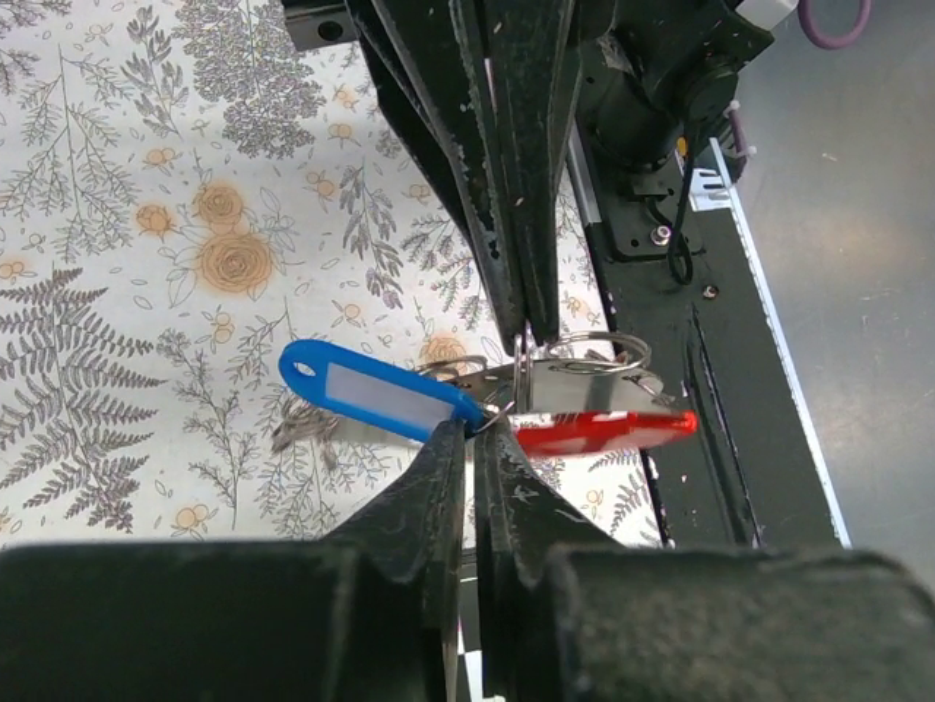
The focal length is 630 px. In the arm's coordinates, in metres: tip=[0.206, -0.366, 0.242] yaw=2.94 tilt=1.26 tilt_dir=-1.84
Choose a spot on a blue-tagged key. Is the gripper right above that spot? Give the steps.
Blue-tagged key: pixel (377, 394)
Going straight down, the gripper lands at: (404, 535)
Error right in the picture ≈ -0.024 m
Error up in the picture ≈ 0.011 m
Picture right, in the arm's axes = (cos(yaw), sin(yaw)) = (cos(2.94), sin(2.94)) = (-0.980, 0.200)
Picture up, in the arm's axes = (-sin(yaw), cos(yaw)) = (-0.200, -0.980)
Move = error right · picture right + error up · picture up = -0.024 · (-0.980, 0.200) + 0.011 · (-0.200, -0.980) = (0.021, -0.016) m
Target = tip + move = (0.206, -0.366) + (0.021, -0.016) = (0.227, -0.382) m
Distance to move = √(0.021² + (-0.016)²) = 0.026 m
Lined up (within 0.02 m)? 0.026 ≥ 0.02, so no
